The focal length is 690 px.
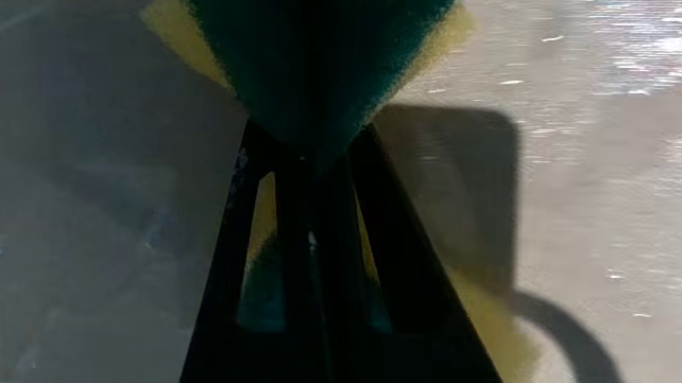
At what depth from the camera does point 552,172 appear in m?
0.142

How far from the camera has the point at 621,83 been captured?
139 millimetres

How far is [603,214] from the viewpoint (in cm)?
14.5

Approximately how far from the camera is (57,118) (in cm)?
12.8

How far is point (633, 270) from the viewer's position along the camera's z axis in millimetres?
150

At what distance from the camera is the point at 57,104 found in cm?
12.8

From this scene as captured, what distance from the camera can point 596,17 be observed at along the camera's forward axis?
136 millimetres

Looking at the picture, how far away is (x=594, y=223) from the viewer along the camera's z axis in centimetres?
14.6

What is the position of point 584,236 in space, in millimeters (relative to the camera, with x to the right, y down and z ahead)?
(48, 9, 146)

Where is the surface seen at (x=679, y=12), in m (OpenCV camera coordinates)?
(0.064, -0.035, 0.139)

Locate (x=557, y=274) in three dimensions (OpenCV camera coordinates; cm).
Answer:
(4.3, 1.7, 14.8)

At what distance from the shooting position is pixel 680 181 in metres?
0.146
